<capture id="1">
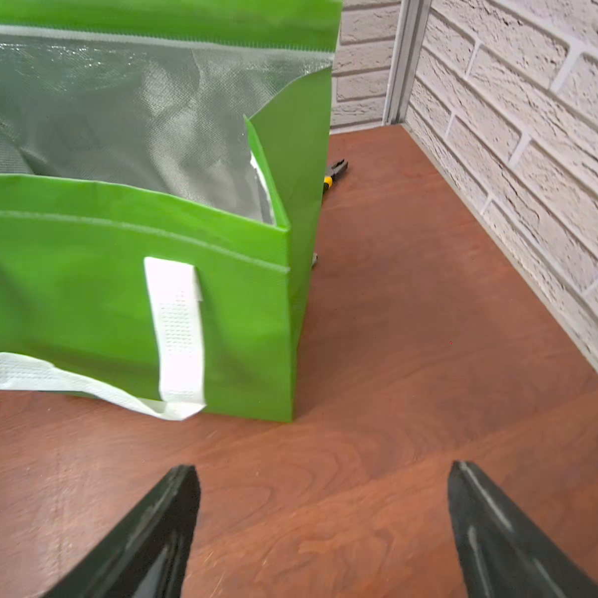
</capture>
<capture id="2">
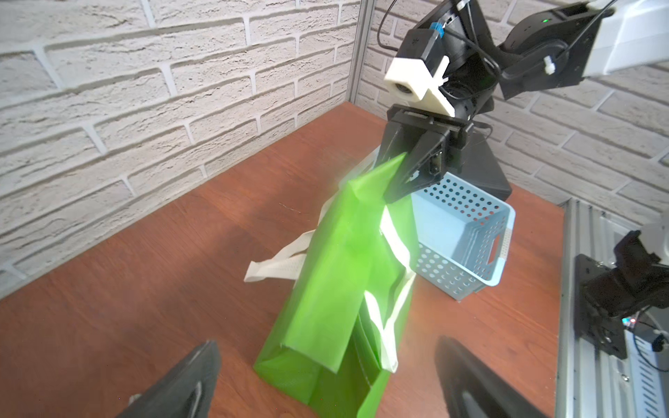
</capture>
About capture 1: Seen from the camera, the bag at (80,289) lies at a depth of 20.9 cm.
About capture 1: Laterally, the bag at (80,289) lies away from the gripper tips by 15.3 cm left.
